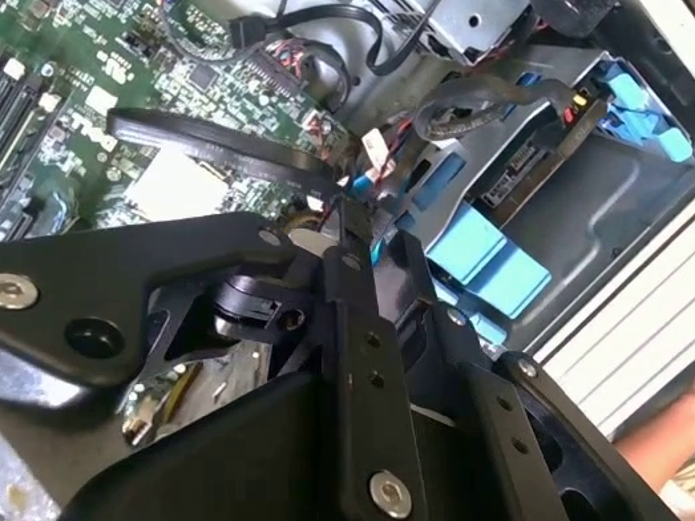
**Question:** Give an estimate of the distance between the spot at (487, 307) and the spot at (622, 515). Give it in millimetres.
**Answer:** 146 mm

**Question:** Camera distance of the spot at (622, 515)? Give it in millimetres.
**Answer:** 84 mm

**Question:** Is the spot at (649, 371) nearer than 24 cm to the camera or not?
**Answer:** no

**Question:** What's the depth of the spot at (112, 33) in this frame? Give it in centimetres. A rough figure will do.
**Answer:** 28 cm

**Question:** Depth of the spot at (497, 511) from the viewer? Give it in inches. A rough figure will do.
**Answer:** 3 in

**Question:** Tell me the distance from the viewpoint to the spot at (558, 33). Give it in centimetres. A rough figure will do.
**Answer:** 23 cm

